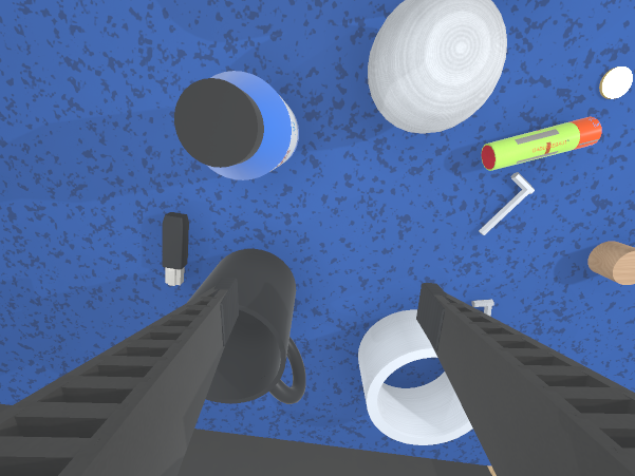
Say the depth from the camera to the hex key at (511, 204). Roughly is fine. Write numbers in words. Twenty-one centimetres
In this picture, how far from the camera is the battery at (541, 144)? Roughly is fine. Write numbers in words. Nineteen centimetres
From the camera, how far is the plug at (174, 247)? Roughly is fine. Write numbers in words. Twenty-two centimetres
